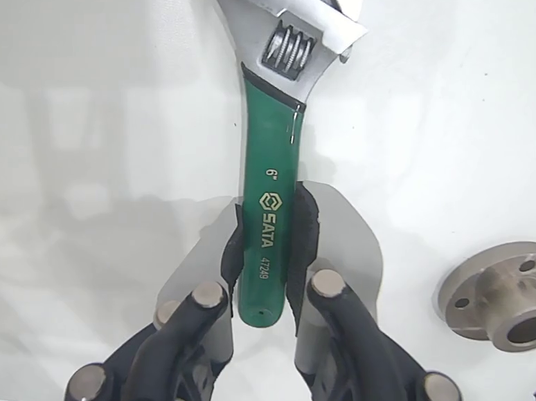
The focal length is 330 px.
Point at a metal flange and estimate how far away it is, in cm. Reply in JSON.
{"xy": [510, 309], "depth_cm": 12.5}
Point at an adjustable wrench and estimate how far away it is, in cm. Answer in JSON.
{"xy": [278, 86], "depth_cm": 9.0}
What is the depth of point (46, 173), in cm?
12.1
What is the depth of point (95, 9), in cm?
9.2
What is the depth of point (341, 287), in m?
0.084
